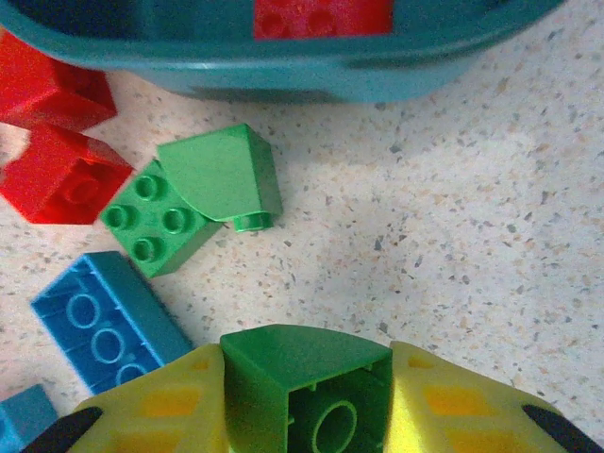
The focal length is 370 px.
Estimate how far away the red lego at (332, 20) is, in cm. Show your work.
Actual size: about 4.8 cm
Edge pixels: (254, 20), (392, 20)
Apparent size = 392 - 254 = 138 px
Distance = focal length * actual size / apparent size = 370 * 4.8 / 138 = 12.9 cm
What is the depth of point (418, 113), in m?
0.14
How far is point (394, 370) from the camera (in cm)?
7.6
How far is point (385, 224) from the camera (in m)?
0.14
